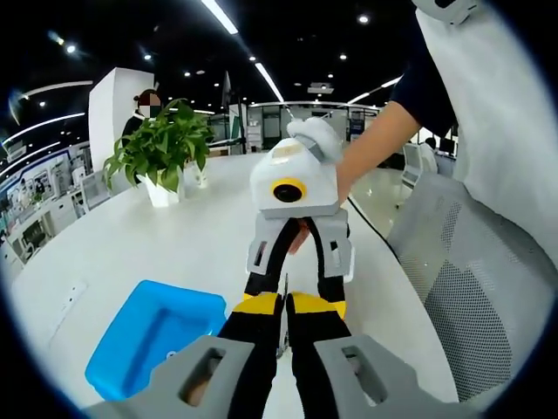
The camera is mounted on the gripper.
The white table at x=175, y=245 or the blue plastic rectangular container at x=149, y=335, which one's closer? The blue plastic rectangular container, by the look of it.
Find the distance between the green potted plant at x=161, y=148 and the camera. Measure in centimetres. 36.7 centimetres from the camera.
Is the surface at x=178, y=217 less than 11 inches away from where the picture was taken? no
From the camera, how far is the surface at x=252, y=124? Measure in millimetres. Roughly 5126 millimetres from the viewpoint.
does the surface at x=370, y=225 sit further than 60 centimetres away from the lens no
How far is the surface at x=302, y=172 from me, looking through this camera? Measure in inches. Close to 5.3 inches.
